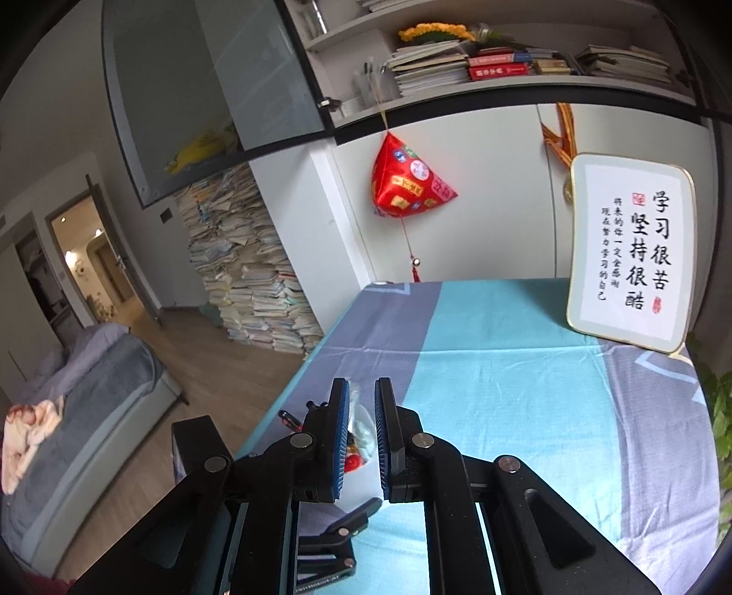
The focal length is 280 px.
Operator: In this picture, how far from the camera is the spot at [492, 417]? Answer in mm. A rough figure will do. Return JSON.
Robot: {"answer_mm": 261}
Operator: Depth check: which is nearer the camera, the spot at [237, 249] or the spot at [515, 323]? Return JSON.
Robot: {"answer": "spot at [515, 323]"}
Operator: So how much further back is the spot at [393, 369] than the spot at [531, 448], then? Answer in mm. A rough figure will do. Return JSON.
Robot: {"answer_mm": 156}
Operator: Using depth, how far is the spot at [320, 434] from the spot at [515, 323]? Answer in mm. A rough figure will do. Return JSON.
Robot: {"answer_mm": 362}
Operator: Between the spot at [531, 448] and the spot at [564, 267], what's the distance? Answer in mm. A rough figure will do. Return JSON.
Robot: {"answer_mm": 533}
